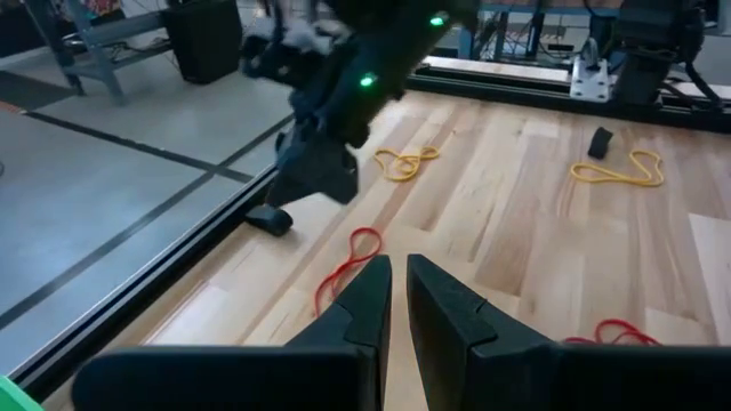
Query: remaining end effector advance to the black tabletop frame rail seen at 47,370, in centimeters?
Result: 9.9 cm
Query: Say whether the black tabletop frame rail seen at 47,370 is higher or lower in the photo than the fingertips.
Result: lower
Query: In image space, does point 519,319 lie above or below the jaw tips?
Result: below
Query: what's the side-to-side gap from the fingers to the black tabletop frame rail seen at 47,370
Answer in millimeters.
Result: left by 228 mm
